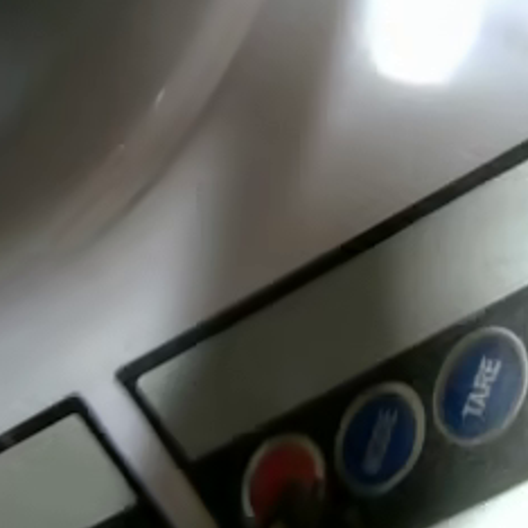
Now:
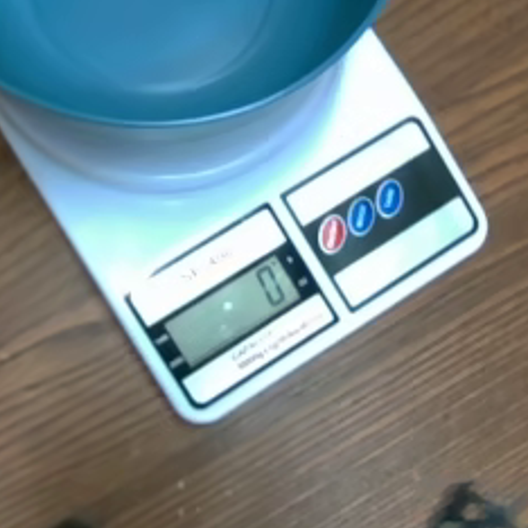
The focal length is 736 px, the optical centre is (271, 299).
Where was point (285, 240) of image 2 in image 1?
[135, 499]
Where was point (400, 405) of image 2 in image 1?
out of view
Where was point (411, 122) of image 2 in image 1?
out of view
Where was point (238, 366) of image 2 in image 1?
out of view
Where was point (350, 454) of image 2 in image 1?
out of view
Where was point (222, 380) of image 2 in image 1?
out of view
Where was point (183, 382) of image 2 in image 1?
out of view
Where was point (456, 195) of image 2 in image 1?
out of view
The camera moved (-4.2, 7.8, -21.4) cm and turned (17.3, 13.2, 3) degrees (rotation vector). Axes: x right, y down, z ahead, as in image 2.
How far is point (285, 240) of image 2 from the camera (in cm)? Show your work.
Match in image 1: (135, 499)
Lens distortion: small
Corrected for the turn = (135, 499) rotated by (-17.3, -13.2, -3) degrees = (-69, 812)
Shift in y = 812 - 240 = 572 px
Pixels from centre = 812 - 299 = 513 px
Depth = (focal length · move down - pixels from centre · move ahead) / shift = (736 · 7.8 - 513 · (-21.4)) / 572 = (5740.8 - (-10978.2)) / 572 = 16719 / 572 = 29.2 cm
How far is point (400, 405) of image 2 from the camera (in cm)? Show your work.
Match in image 1: out of view, so can't triangulate
Estimated depth ≈ 31.0 cm
